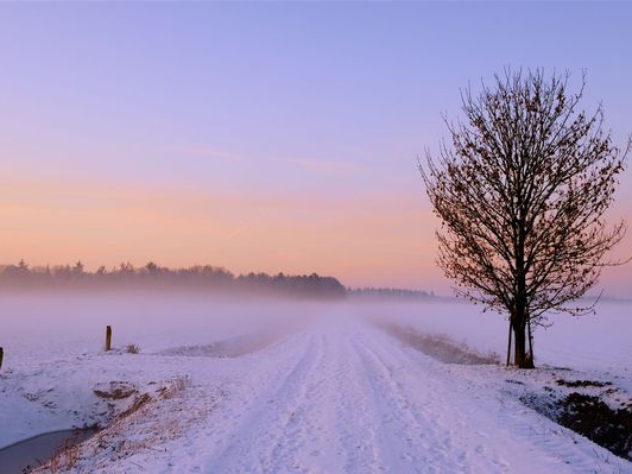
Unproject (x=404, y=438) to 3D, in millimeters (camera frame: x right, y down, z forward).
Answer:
(1886, 4305, 11376)

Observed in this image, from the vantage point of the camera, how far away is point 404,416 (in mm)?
13512

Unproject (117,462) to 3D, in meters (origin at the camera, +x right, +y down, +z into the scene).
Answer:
(-4.01, 4.55, 10.70)

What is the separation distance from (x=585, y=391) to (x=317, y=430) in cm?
1019

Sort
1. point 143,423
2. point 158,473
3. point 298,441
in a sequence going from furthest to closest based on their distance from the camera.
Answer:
point 143,423, point 298,441, point 158,473

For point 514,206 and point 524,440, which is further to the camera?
point 514,206

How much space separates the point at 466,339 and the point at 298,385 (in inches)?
1294

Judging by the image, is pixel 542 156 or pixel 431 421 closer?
pixel 431 421

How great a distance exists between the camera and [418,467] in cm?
955

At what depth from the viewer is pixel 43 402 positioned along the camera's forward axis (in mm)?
20314

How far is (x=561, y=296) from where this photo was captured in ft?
72.5

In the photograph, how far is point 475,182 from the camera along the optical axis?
22.5 metres

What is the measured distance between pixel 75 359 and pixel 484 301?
19.7 metres

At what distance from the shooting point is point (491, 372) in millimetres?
21187

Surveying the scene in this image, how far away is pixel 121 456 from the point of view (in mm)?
11151

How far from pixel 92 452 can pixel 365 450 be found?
666 cm

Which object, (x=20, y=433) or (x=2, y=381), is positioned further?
(x=2, y=381)

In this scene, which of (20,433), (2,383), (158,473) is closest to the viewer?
(158,473)

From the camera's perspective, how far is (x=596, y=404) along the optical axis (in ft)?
53.9

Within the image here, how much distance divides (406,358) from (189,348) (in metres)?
16.7

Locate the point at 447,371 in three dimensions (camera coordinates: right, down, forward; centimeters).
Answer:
(541, 553, 2200)

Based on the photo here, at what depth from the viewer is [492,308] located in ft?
75.0

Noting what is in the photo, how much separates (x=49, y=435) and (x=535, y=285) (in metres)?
19.4
